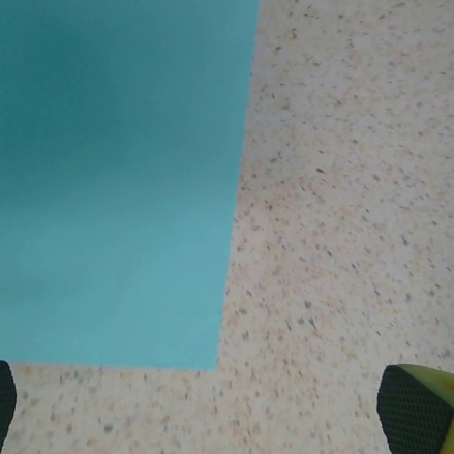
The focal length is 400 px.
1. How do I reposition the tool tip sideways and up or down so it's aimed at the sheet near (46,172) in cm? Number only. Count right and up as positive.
(-6.0, 2.2)
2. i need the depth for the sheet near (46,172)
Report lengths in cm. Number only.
15.9
